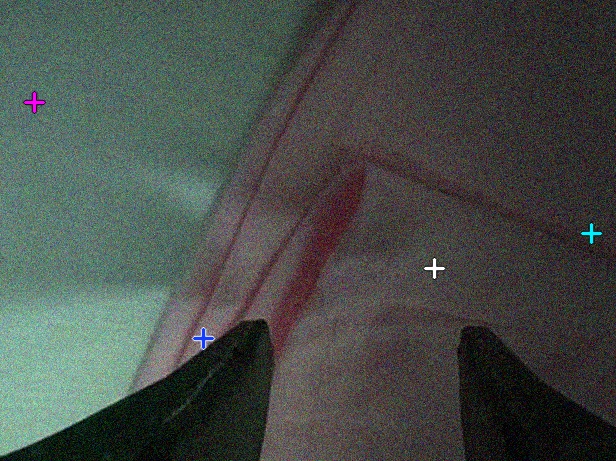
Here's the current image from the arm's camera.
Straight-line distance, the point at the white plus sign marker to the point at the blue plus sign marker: 2.2 in.
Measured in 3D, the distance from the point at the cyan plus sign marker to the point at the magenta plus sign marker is 5.6 in.
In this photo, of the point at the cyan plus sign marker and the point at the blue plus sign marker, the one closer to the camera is the point at the blue plus sign marker.
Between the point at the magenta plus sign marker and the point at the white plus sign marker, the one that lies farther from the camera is the point at the white plus sign marker.
